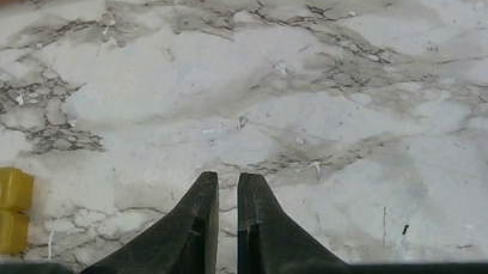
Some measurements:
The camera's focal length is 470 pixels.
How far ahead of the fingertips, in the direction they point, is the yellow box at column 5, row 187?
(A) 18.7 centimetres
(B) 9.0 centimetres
(B) 9.0 centimetres
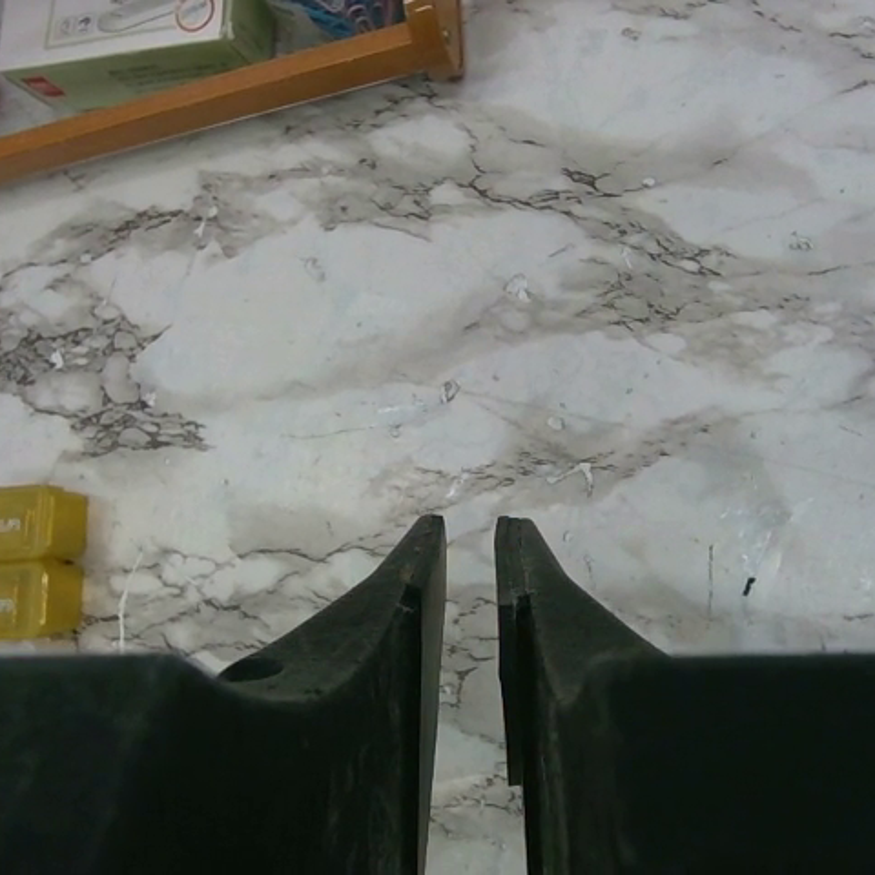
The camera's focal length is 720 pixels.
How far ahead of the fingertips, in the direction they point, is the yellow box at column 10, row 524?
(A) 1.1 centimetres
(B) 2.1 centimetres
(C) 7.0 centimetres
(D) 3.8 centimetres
(C) 7.0 centimetres
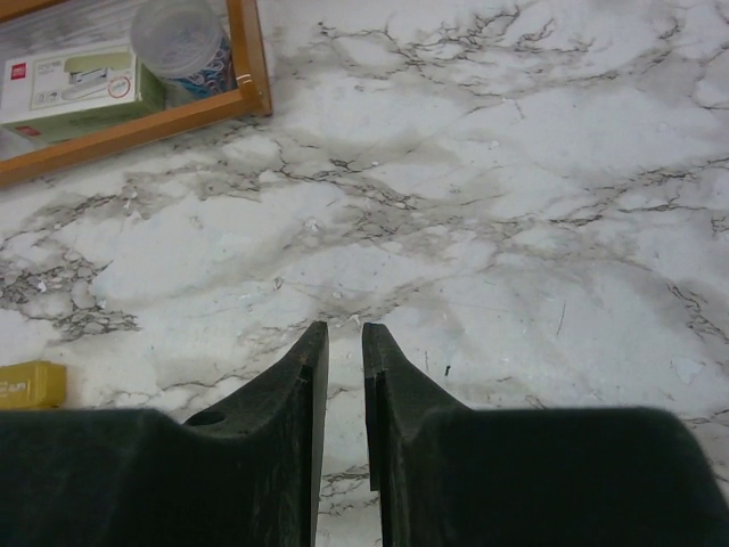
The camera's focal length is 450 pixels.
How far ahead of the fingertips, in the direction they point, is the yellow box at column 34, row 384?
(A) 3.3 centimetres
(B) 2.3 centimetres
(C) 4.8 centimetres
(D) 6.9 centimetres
(C) 4.8 centimetres
